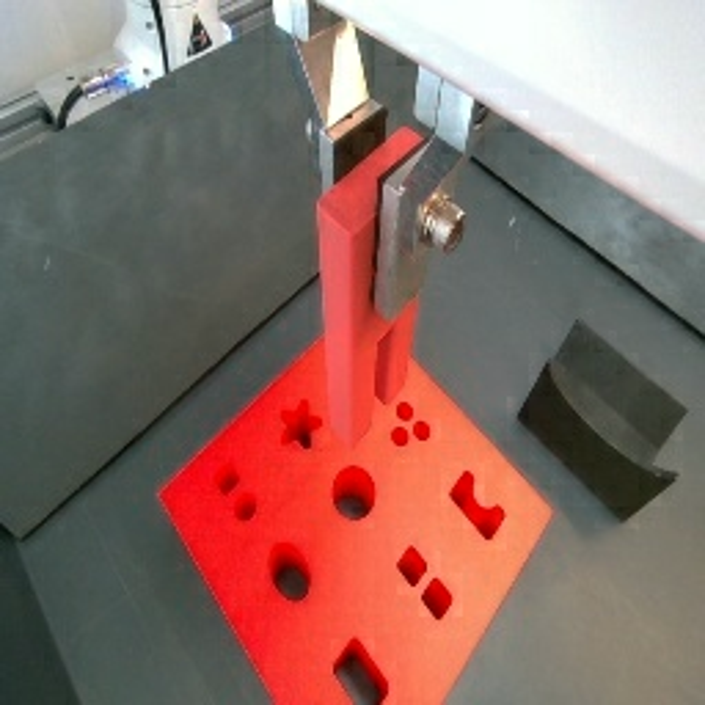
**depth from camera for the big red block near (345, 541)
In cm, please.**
33.5 centimeters

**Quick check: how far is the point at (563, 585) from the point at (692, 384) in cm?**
25.3 centimeters

